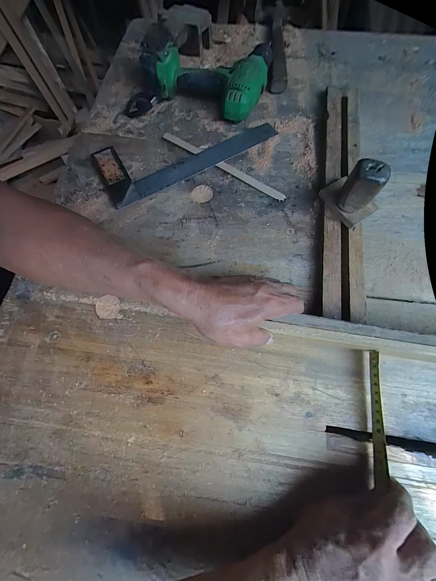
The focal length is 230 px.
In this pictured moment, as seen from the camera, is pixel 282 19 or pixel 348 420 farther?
pixel 282 19

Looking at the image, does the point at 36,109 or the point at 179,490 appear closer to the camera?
the point at 179,490

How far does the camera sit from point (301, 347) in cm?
29.3

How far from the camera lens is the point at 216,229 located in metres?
0.35

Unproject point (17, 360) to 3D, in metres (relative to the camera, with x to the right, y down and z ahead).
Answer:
(-0.263, 0.092, 0.298)

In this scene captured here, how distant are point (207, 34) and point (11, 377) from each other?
68.1 centimetres

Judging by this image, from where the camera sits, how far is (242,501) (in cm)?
24.6

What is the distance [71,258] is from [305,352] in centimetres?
28.5

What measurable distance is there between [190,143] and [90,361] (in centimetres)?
39.0

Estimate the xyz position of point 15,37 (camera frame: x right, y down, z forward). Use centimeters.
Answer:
(-114.1, -142.7, 128.3)

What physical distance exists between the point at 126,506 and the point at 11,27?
7.211ft

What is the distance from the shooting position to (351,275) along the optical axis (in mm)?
307

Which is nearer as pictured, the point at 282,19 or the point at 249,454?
the point at 249,454

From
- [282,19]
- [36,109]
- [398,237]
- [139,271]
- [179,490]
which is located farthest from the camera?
[36,109]

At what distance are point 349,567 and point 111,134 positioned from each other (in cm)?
64.4

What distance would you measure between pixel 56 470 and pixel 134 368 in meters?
0.13

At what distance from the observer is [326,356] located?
0.952 feet

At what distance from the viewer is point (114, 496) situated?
0.25 metres

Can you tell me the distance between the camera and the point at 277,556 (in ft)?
0.67

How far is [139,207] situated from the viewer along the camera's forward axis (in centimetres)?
36.8

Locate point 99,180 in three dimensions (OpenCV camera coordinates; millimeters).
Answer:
(-201, -186, 384)

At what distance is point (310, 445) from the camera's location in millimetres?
262

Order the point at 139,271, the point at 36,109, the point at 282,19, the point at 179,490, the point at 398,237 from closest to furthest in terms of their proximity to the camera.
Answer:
the point at 139,271 → the point at 179,490 → the point at 398,237 → the point at 282,19 → the point at 36,109
